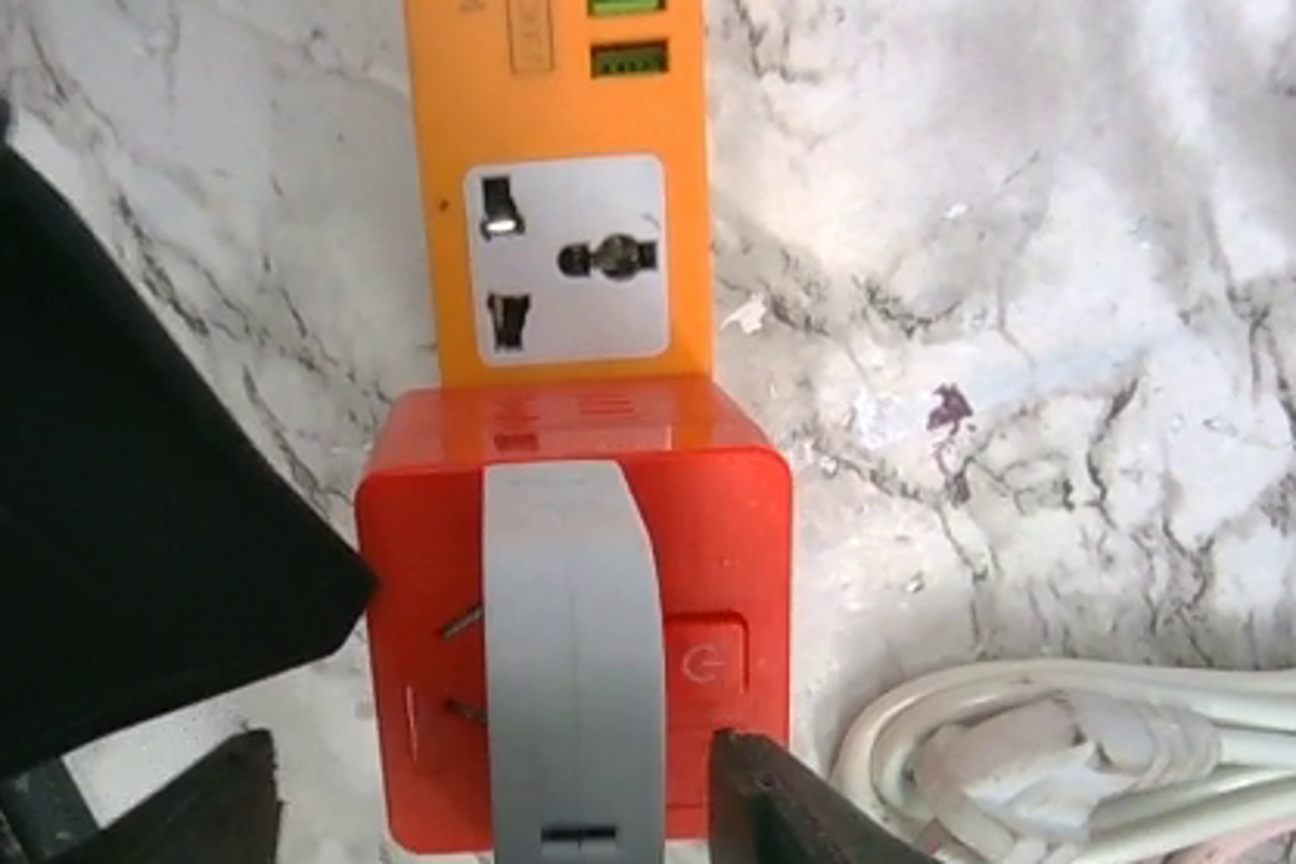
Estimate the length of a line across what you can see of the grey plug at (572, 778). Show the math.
Real size: about 1.6 cm
Edges: (493, 780), (664, 776)
Size in the image = sqrt((664 - 493)^2 + (780 - 776)^2) = 171 px
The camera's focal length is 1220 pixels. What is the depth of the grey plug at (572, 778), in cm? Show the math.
Distance = focal length * real size / size in the image = 1220 * 1.6 / 171 = 11.4 cm
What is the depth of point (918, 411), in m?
0.249
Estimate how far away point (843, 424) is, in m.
0.250
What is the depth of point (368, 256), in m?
0.240
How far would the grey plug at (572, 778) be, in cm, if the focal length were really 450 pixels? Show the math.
Distance = focal length * real size / size in the image = 450 * 1.6 / 171 = 4.2 cm
